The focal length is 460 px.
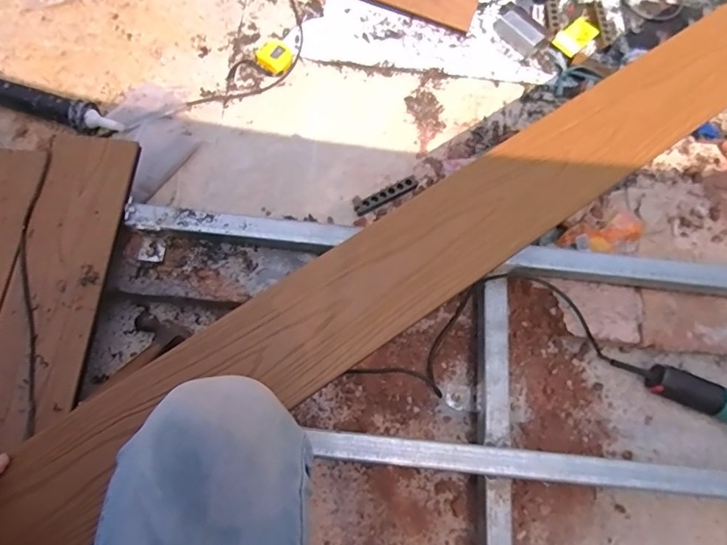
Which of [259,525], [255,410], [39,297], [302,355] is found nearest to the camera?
[259,525]

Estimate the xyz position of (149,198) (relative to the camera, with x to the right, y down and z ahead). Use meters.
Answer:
(-0.408, -0.140, 0.849)

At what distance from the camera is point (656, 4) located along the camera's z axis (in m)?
1.143

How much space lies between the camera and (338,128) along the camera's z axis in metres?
0.956

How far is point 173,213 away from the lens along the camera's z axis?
756mm

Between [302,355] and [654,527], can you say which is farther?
[654,527]

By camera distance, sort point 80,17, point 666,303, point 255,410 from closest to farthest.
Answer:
point 255,410, point 666,303, point 80,17

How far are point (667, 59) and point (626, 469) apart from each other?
62.6 cm

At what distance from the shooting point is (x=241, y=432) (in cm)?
32.7

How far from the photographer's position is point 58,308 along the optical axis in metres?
0.658

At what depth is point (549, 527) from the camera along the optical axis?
30.36 inches

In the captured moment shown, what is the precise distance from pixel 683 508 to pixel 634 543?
0.102m

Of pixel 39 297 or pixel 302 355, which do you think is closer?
pixel 302 355

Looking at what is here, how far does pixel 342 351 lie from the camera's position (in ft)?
1.838

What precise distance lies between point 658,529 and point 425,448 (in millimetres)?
429

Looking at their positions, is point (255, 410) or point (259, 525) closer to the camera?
point (259, 525)

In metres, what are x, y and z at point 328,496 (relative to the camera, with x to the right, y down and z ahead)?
(-0.059, 0.364, 0.748)

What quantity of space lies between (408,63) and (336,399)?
2.407ft

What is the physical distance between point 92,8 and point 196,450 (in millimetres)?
1081

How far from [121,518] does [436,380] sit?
1.937 feet

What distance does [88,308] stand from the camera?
663 millimetres

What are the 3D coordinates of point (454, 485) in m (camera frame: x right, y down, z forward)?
(0.146, 0.349, 0.768)

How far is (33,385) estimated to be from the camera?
0.616 m
